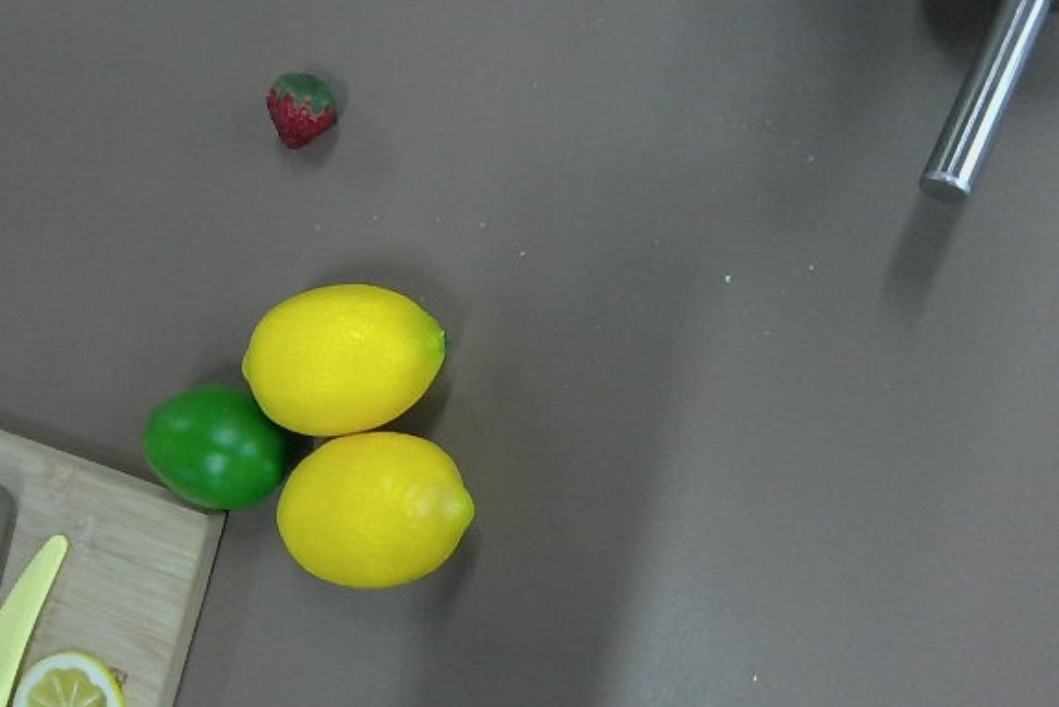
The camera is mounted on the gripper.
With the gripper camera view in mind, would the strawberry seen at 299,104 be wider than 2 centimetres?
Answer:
yes
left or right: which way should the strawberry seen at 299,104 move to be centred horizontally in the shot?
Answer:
right
